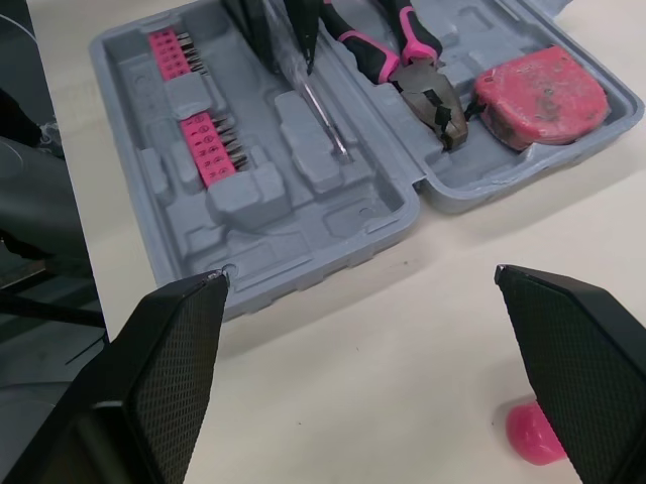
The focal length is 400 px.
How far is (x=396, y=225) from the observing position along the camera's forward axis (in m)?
0.170

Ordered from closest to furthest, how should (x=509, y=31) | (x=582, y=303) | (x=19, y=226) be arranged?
1. (x=582, y=303)
2. (x=509, y=31)
3. (x=19, y=226)

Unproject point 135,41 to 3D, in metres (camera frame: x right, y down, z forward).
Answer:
(-0.116, -0.125, 0.241)

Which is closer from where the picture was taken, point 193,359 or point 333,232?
point 193,359

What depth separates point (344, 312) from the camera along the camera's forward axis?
0.174 meters

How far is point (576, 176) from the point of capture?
0.198 m

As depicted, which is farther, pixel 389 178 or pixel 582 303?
pixel 389 178

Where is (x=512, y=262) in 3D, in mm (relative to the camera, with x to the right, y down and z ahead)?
(85, 8, 179)

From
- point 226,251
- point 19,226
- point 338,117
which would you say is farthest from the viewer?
point 19,226

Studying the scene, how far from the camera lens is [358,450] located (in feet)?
0.498

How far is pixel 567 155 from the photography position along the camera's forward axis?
181mm

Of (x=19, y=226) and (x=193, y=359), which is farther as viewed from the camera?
(x=19, y=226)

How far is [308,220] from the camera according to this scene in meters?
0.187

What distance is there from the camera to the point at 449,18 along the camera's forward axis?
23.9cm

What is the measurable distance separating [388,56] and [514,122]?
76 mm

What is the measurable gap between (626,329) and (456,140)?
5.82 inches

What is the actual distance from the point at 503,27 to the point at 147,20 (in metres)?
0.214

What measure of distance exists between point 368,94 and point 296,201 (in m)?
0.072

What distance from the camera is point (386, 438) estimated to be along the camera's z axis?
0.153 m

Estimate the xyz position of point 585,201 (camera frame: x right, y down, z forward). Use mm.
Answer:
(128, -21, 192)

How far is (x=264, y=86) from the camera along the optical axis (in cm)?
22.6

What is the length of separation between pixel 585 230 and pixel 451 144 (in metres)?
0.075

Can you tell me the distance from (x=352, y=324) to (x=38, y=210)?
1.097ft
